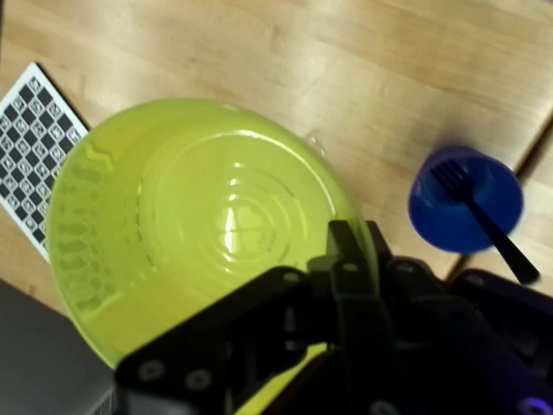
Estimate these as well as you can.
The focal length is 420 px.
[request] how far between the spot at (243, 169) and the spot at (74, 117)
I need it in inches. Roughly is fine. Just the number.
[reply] 16
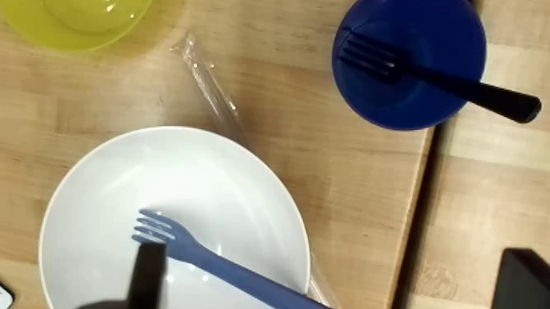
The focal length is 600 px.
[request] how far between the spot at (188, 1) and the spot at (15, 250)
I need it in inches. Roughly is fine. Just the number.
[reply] 9
